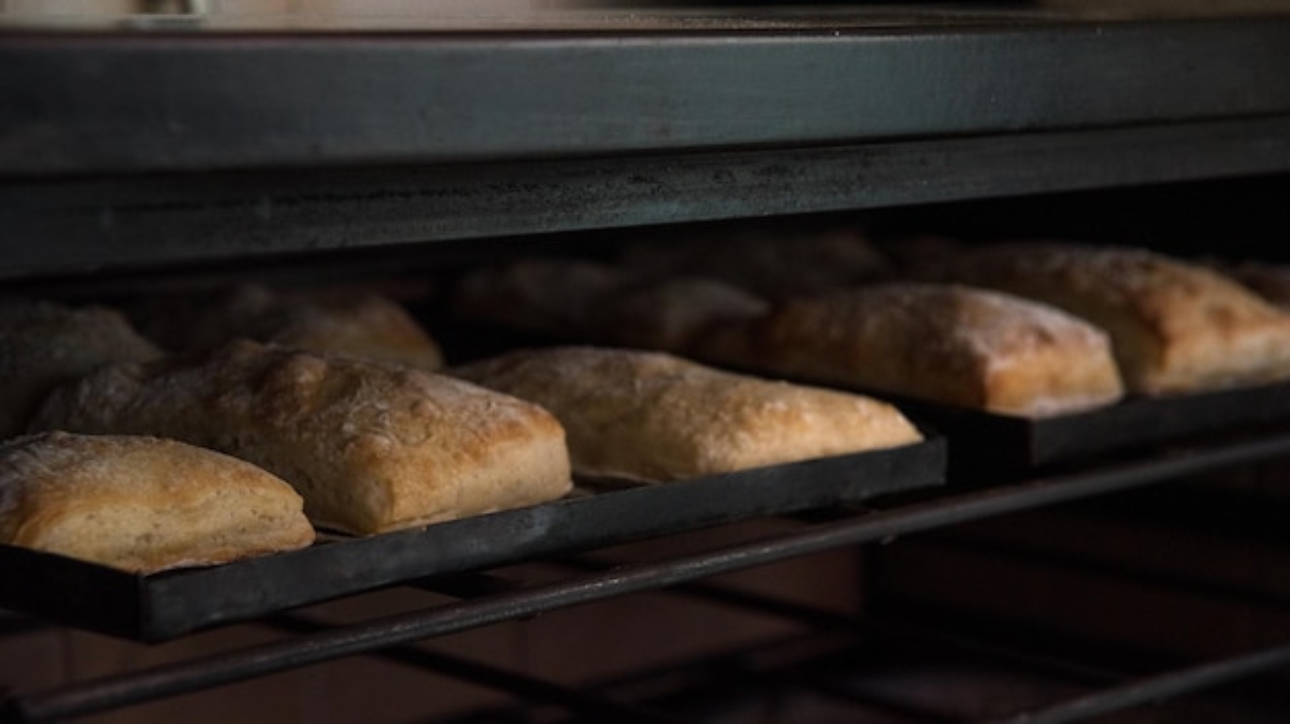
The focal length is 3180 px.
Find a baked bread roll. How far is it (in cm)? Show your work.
Location: (336, 432)
Edge pixels: (52, 395), (567, 469)
Size in the image = √((567 − 52)² + (469 − 395)²) = 520 px
Real size ≈ 19.0 cm
Distance = focal length × real size ÷ size in the image = 3180 × 19.0 ÷ 520 = 116.2 cm
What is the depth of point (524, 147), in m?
0.991
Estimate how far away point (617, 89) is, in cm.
101.6
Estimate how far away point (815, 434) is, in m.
1.241
